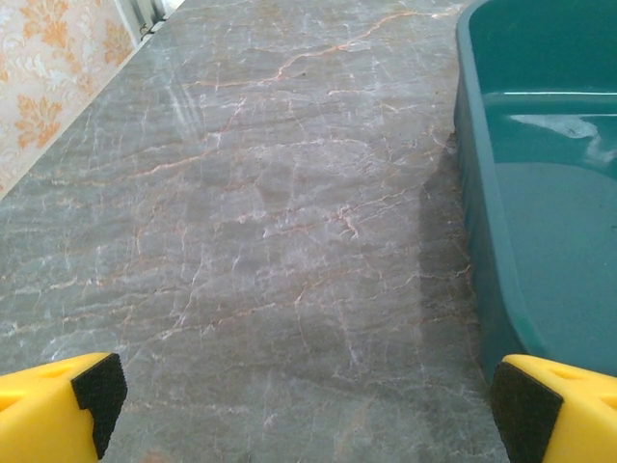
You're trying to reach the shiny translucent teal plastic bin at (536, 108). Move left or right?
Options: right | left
right
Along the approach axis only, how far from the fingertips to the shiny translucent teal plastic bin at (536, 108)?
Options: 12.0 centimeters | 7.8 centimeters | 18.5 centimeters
18.5 centimeters
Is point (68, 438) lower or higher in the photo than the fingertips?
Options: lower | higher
lower
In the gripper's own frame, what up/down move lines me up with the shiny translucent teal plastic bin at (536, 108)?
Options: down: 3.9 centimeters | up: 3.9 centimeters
up: 3.9 centimeters
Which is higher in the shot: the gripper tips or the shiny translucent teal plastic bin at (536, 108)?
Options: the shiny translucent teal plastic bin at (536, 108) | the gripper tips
the shiny translucent teal plastic bin at (536, 108)
